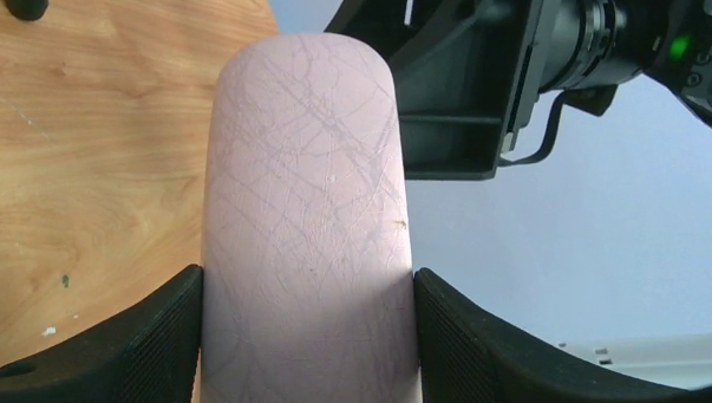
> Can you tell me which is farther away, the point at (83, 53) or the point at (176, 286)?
Looks like the point at (83, 53).
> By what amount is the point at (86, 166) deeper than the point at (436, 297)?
Just about 5.3 in.
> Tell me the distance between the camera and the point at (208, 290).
It's 5.6 in away.
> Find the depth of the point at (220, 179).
Close to 5.7 in.
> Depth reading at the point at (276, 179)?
5.5 in or so.
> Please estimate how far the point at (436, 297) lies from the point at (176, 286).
Estimated: 2.5 in.
